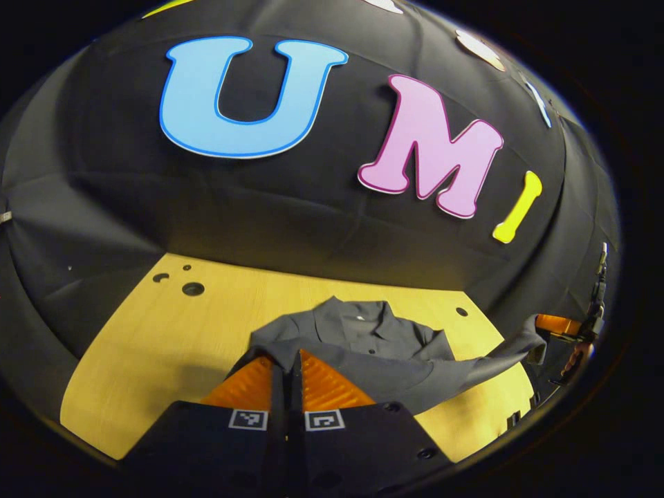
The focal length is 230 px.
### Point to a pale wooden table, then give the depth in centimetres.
158,345, 26.6 centimeters

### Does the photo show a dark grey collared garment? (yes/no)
yes

